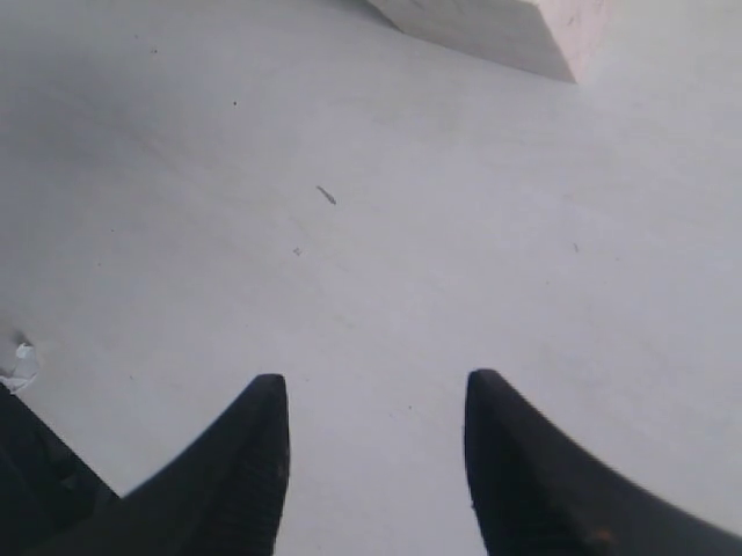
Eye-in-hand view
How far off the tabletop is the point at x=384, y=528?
It's 0.0 centimeters up.
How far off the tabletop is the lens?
The camera is at 23.5 centimeters.
